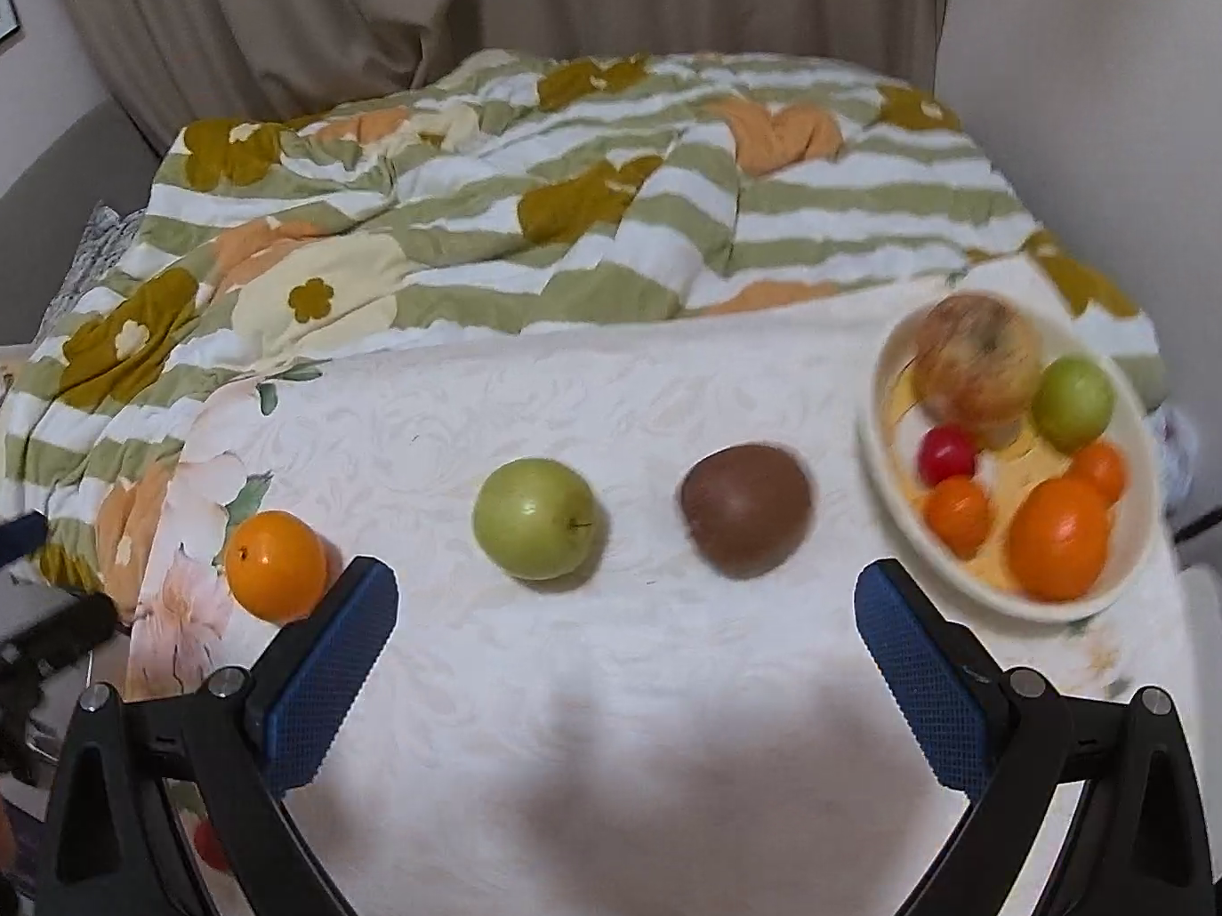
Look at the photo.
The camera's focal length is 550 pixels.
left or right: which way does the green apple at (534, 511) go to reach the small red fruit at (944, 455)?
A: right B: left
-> A
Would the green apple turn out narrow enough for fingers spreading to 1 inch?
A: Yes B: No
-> B
